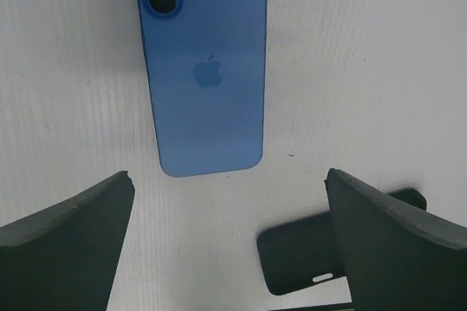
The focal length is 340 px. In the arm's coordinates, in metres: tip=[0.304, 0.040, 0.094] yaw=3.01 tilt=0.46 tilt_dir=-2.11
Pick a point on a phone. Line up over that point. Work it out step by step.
Phone: at (205, 73)
Spot straight below the gripper: (207, 113)
Offset right in the picture ≈ -0.001 m
Offset up in the picture ≈ 0.027 m
Picture right, in the arm's axes = (cos(yaw), sin(yaw)) = (cos(3.01), sin(3.01)) = (-0.991, 0.131)
Picture up, in the arm's axes = (-sin(yaw), cos(yaw)) = (-0.131, -0.991)
Move = offset right × picture right + offset up × picture up = -0.001 × (-0.991, 0.131) + 0.027 × (-0.131, -0.991) = (-0.003, -0.027) m
Goal = tip + move = (0.304, 0.040) + (-0.003, -0.027) = (0.301, 0.013) m
Length of the move = √((-0.003)² + (-0.027)²) = 0.027 m
Lined up before the move (within 0.02 m)? 0.027 ≥ 0.02, so no
